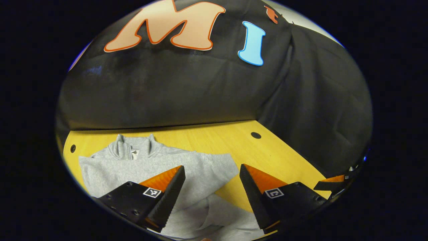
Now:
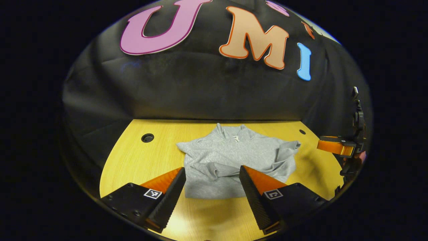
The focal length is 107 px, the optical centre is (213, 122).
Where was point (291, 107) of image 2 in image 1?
[232, 103]
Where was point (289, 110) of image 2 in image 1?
[230, 108]
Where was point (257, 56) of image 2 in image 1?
[157, 38]
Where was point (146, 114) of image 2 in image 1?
[75, 127]
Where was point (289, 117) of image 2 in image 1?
[234, 118]
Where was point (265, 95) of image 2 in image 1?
[178, 89]
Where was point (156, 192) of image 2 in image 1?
on the gripper
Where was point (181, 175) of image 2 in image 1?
on the gripper
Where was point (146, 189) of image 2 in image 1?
on the gripper
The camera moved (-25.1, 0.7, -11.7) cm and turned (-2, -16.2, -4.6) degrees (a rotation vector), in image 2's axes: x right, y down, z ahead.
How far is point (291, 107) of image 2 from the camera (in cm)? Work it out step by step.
Same point in image 1: (232, 103)
Lens distortion: too large to triangulate
Depth by eye ≈ 50.4 cm
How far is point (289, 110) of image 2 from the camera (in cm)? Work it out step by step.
Same point in image 1: (230, 108)
Lens distortion: too large to triangulate
Depth by eye ≈ 51.7 cm
